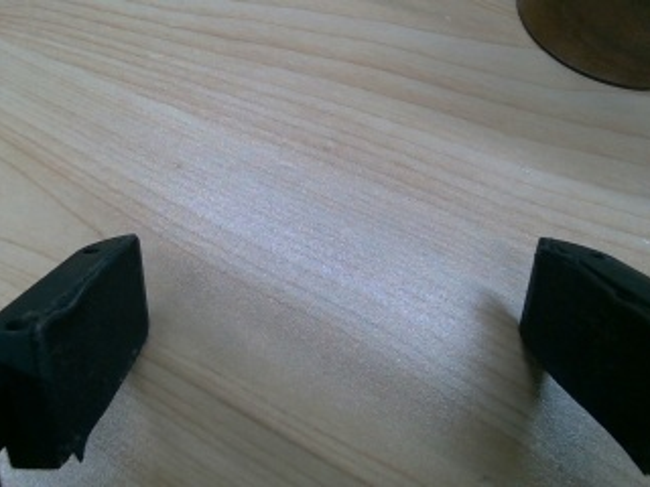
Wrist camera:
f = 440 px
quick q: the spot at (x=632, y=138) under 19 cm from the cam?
Yep.
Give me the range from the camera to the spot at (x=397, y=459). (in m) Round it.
The depth is 0.09 m.
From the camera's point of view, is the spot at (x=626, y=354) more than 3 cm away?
Yep.
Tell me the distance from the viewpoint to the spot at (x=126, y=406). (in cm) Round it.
9 cm or so.
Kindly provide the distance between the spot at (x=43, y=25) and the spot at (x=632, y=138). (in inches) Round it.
My estimate is 7 in.
